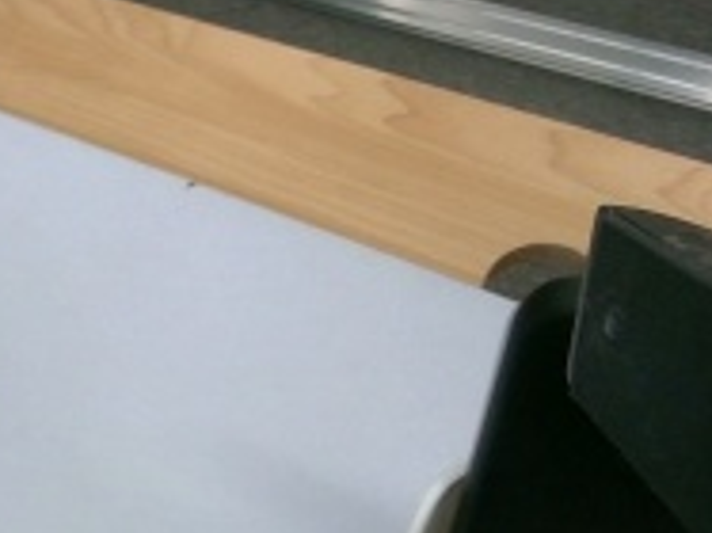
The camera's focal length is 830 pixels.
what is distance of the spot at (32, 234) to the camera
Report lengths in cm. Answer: 35.3 centimetres.
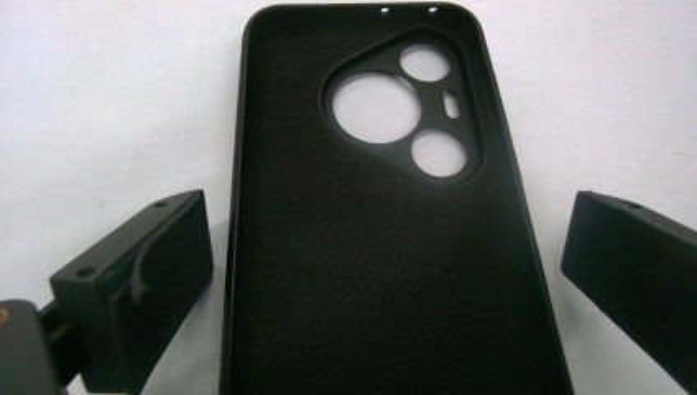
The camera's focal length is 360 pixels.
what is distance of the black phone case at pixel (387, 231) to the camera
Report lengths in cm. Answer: 10.1 centimetres.
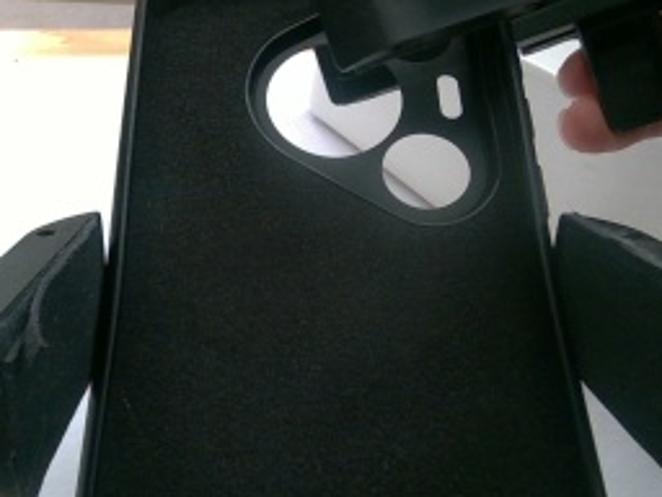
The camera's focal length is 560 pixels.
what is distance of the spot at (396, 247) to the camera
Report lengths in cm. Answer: 9.6 centimetres.
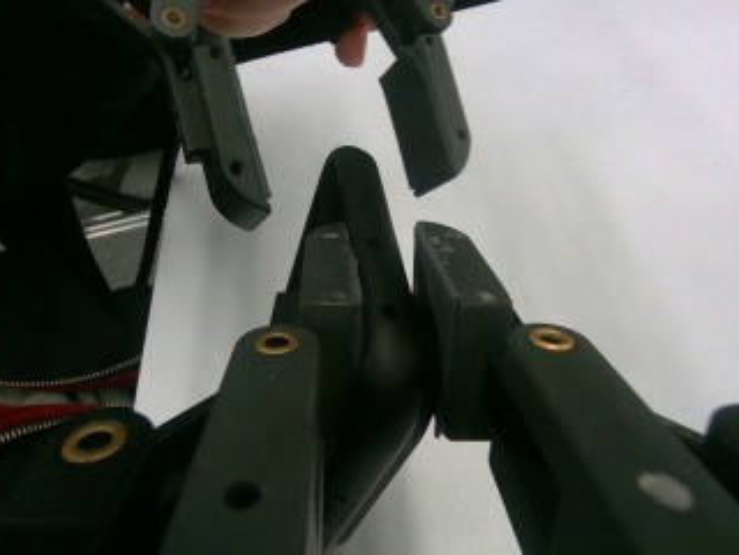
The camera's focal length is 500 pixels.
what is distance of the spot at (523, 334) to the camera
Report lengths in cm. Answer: 7.5 centimetres.
